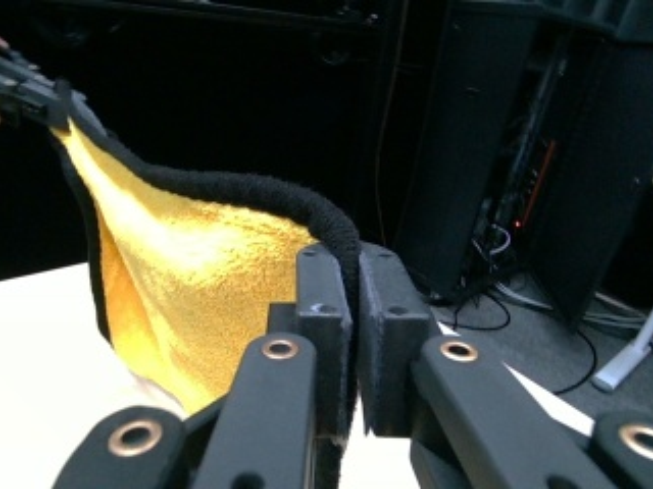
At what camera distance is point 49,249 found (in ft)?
3.517

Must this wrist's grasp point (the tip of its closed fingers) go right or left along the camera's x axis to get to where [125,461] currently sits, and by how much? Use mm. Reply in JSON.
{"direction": "left", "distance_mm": 24}

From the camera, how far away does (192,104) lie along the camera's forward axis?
120.3cm

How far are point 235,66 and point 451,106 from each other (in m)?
0.830

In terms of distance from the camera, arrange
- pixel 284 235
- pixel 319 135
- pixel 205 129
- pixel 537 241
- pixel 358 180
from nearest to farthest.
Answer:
pixel 284 235 → pixel 205 129 → pixel 319 135 → pixel 358 180 → pixel 537 241

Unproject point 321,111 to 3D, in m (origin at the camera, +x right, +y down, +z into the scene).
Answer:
(-0.019, -0.453, 1.505)

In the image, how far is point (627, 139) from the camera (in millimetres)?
1649

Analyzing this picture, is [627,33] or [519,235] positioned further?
[519,235]

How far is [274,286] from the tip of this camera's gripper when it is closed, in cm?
2.0

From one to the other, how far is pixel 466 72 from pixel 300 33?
62.4cm

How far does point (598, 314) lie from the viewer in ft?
6.784

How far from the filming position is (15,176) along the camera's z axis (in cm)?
96.1

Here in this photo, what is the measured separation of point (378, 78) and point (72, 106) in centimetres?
135.0

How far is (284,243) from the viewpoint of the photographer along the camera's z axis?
0.114 metres

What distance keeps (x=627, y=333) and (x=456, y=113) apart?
128.4cm

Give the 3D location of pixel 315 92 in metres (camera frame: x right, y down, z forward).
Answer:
(-0.039, -0.500, 1.456)

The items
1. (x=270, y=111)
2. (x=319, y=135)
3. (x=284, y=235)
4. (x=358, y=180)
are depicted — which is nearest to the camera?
(x=284, y=235)

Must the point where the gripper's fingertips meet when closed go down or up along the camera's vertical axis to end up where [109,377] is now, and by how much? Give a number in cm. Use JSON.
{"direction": "down", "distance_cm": 13.5}

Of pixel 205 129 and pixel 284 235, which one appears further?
pixel 205 129

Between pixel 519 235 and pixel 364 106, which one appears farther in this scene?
pixel 519 235

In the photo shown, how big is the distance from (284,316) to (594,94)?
221.3 centimetres

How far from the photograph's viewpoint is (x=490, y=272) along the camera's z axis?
6.540ft

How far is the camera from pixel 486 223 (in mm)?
1894

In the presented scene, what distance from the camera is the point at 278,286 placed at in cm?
12.2

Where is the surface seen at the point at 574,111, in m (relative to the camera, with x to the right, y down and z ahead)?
(1.034, -0.560, 1.911)

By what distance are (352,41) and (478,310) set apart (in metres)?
1.248

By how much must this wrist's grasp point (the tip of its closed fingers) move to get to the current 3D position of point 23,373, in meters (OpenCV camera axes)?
(-0.316, 0.128, 0.326)
